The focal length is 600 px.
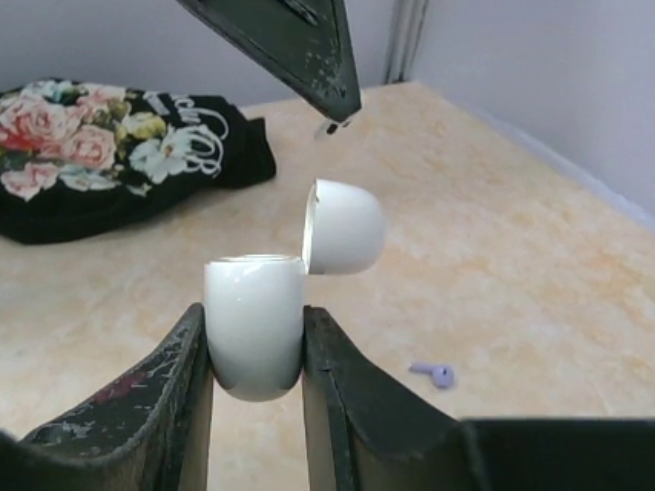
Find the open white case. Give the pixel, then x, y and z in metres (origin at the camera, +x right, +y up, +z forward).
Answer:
(250, 301), at (-0.015, -0.011, 0.114)

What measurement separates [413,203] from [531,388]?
24.1 cm

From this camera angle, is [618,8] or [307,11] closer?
[307,11]

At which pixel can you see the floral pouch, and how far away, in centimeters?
(66, 155), 56.5 centimeters

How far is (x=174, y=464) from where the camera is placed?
0.084 metres

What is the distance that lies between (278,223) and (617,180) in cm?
39.0

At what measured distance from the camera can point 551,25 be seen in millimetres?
714

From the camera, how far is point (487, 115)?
0.821 m

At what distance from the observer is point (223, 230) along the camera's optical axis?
559 millimetres

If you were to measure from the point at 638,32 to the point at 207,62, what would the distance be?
49.0 centimetres

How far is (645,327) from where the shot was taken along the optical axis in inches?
20.71

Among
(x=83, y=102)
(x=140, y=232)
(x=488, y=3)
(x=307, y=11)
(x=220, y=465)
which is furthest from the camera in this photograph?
(x=488, y=3)

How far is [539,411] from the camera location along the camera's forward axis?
43.9 cm

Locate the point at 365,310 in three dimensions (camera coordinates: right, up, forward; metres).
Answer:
(0.031, -0.053, 0.499)

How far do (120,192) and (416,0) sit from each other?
0.555m

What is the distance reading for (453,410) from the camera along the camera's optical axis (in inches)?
16.92

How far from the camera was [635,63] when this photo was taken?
64.0 centimetres

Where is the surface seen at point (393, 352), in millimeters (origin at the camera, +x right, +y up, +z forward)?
(50, -81, 466)

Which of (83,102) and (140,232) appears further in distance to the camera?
(83,102)
